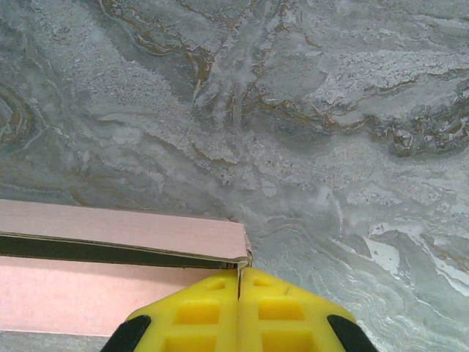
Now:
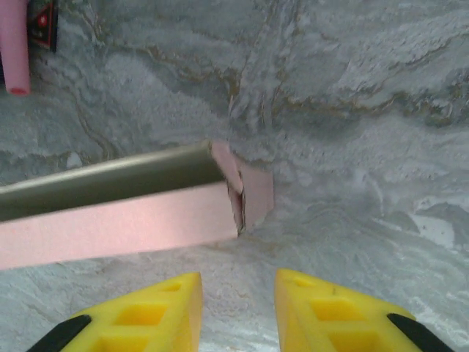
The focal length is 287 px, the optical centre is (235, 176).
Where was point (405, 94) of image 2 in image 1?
[376, 118]
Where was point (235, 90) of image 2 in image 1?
[204, 74]
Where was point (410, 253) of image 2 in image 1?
[360, 276]
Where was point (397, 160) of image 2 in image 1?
[360, 183]
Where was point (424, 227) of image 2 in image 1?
[376, 252]
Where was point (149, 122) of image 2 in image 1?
[88, 90]
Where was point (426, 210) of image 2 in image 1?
[379, 236]
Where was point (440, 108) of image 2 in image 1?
[403, 139]
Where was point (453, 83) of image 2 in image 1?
[416, 118]
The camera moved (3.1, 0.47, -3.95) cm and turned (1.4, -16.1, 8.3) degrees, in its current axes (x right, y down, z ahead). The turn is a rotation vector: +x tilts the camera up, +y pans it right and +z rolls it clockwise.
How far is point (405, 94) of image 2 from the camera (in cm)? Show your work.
Match in image 1: (376, 118)
Lens distortion: small
Without the rotation = (376, 118) rotated by (-1.4, 16.1, -8.3) degrees = (482, 84)
Disparity in x = 482 - 405 = 77 px
Pixels from centre = 482 - 235 = 247 px
Depth = (focal length × move right - pixels from centre × move ahead) / disparity = (287 × 3.1 - 247 × (-3.95)) / 77 = (889.7 - (-975.65)) / 77 = 1865.35 / 77 = 24.2 cm
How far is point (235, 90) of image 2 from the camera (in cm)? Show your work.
Match in image 1: (204, 74)
Lens distortion: small
Without the rotation = (204, 74) rotated by (-1.4, 16.1, -8.3) degrees = (271, 81)
Disparity in x = 271 - 235 = 36 px
Pixels from centre = 271 - 235 = 36 px
Depth = (focal length × move right - pixels from centre × move ahead) / disparity = (287 × 3.1 - 36 × (-3.95)) / 36 = (889.7 - (-142.2)) / 36 = 1031.9 / 36 = 28.7 cm
